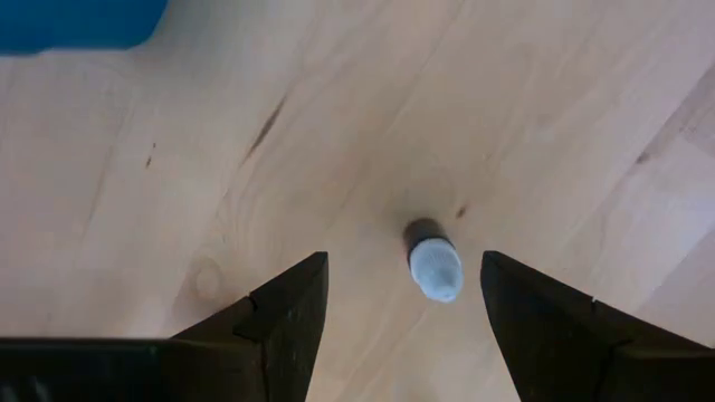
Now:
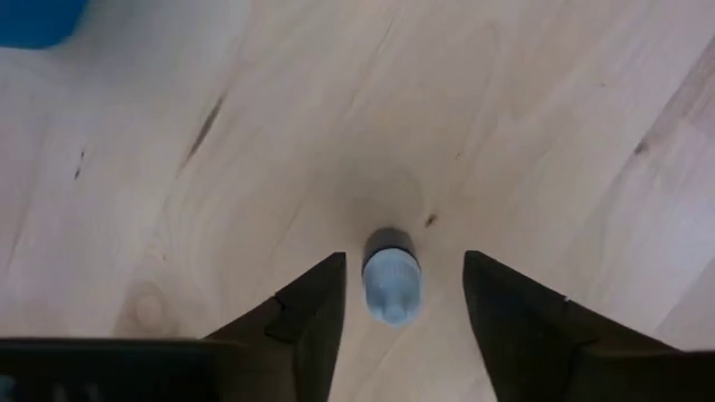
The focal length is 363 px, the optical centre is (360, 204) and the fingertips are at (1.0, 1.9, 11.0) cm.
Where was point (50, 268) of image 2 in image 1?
[120, 246]
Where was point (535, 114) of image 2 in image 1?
[556, 126]
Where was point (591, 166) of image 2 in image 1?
[599, 172]
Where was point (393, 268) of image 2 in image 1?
[437, 254]
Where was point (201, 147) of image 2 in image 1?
[263, 143]
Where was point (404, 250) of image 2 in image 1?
[445, 239]
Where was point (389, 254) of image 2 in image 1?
[432, 242]
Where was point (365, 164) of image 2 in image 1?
[407, 163]
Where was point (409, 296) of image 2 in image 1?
[452, 278]
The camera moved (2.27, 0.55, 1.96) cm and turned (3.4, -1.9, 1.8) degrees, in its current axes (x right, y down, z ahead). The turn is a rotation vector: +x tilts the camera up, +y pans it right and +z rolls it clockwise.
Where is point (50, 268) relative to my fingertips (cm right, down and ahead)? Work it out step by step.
In image 1: (120, 246)
Lens distortion: small
Corrected for the turn = (120, 246) rotated by (-3.4, 1.9, -1.8) degrees = (137, 274)
Shift in x = 137 - 50 = 87 px
Pixels from centre = 137 - 360 = -223 px
Depth = (focal length * move right - pixels from centre * move ahead) / shift = (363 * 2.27 - (-223) * 1.96) / 87 = (824.01 - (-437.08)) / 87 = 1261.09 / 87 = 14.5 cm
Right of the camera: about -12.6 cm
Down from the camera: about 2.6 cm
Offset = (right, down, depth) - fingertips = (-12.6, 2.6, 14.5) - (1.0, 1.9, 11.0) = (-13.6, 0.7, 3.5) cm
Between the fingers? no
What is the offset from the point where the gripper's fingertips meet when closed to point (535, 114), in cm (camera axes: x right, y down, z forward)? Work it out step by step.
In image 1: (556, 126)
Lens distortion: small
Corrected for the turn = (556, 126) rotated by (-3.4, 1.9, -1.8) degrees = (567, 141)
Shift in x = 567 - 535 = 32 px
Pixels from centre = 567 - 360 = 207 px
Depth = (focal length * move right - pixels from centre * move ahead) / shift = (363 * 2.27 - 207 * 1.96) / 32 = (824.01 - 405.72) / 32 = 418.29 / 32 = 13.1 cm
Right of the camera = (x - centre x) * depth / focal length = (535 - 360) * 13.1 / 363 = 6.3 cm
Down from the camera = (y - centre y) * depth / focal length = (114 - 204) * 13.1 / 363 = -3.2 cm
Offset = (right, down, depth) - fingertips = (6.3, -3.2, 13.1) - (1.0, 1.9, 11.0) = (5.3, -5.1, 2.1) cm
Between the fingers? no
